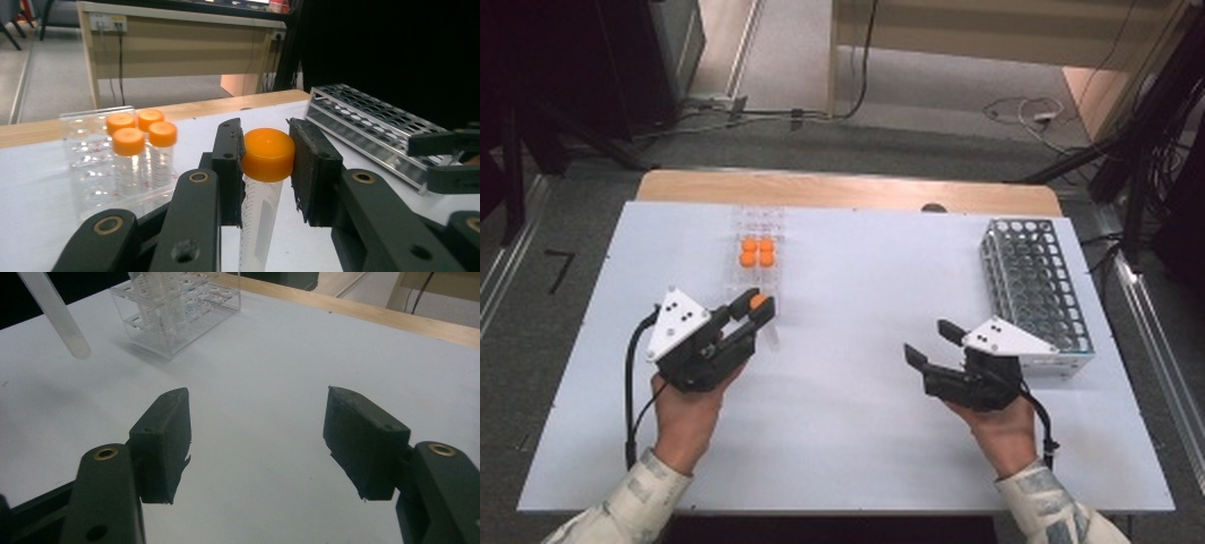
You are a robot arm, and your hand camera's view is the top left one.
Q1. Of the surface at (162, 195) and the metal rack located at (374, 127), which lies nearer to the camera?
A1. surface at (162, 195)

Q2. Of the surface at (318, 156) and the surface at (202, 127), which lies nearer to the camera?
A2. surface at (318, 156)

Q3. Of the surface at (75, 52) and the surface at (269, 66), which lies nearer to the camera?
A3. surface at (269, 66)

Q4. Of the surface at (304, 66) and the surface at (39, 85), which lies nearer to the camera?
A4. surface at (304, 66)

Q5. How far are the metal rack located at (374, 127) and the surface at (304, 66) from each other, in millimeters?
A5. 1206

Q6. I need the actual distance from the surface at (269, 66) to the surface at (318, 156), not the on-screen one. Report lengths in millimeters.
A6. 1902

